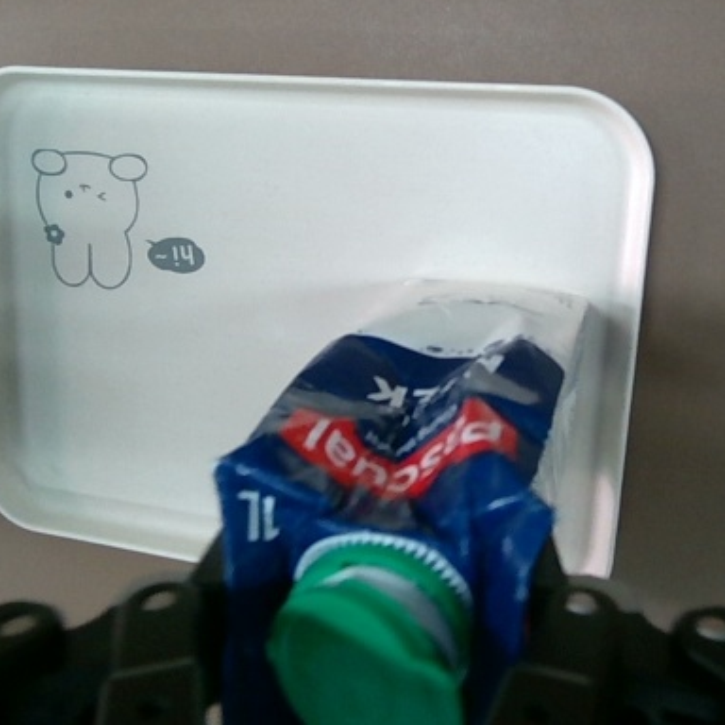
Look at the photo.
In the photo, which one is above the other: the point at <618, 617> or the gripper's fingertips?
The gripper's fingertips.
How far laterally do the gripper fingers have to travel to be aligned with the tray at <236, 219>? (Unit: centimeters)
Left: 7.9 centimeters.
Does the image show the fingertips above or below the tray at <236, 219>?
Below.
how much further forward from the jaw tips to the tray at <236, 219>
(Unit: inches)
Around 6.5 inches.
